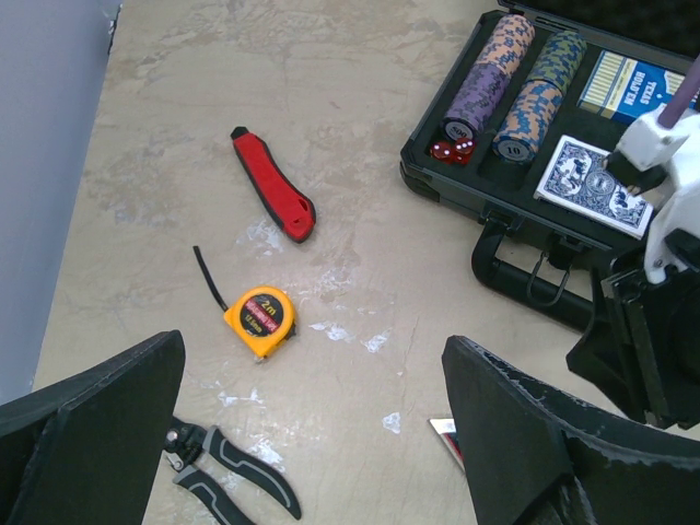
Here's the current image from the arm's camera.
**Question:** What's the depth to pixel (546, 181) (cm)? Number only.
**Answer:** 40.8

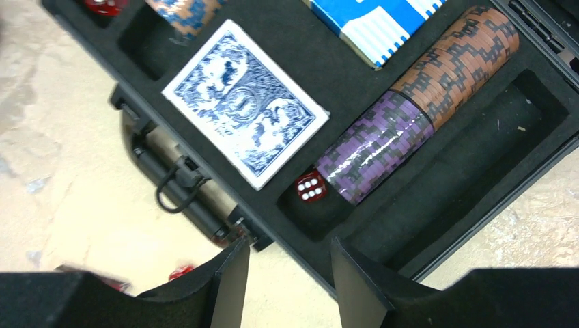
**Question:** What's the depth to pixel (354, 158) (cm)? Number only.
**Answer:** 17.8

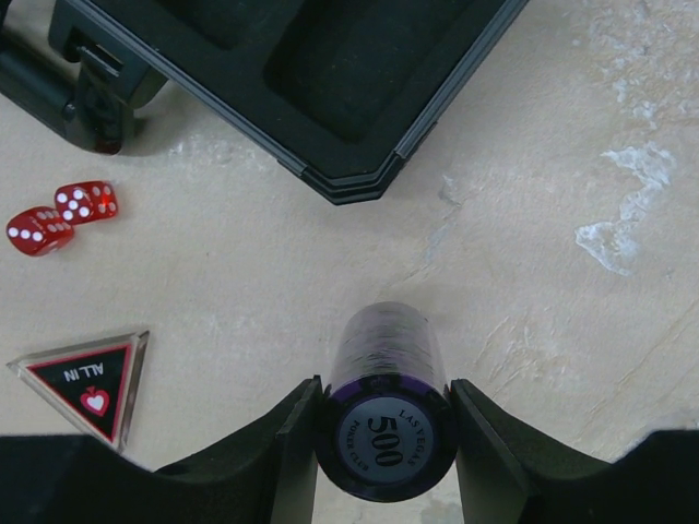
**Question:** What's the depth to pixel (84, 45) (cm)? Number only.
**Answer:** 17.6

